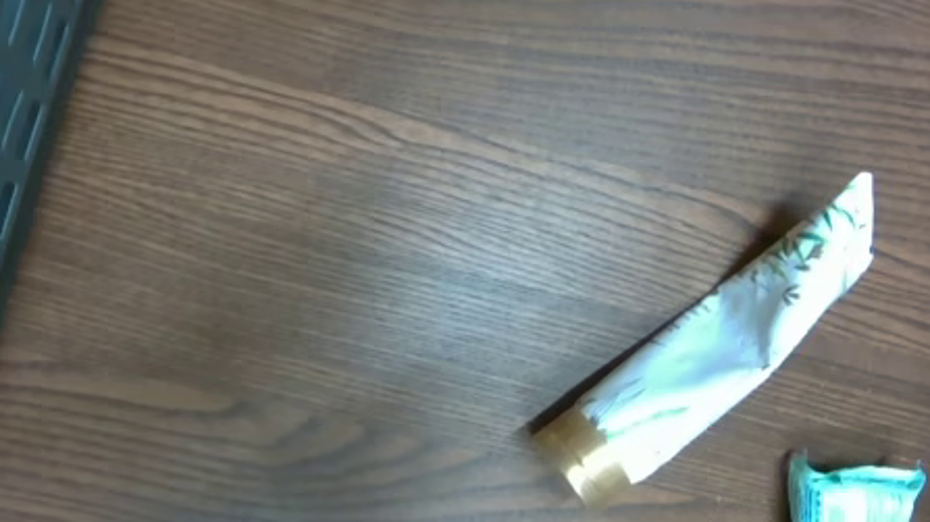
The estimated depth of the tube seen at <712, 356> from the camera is 33.8 centimeters.
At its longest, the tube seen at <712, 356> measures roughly 20.1 centimeters.
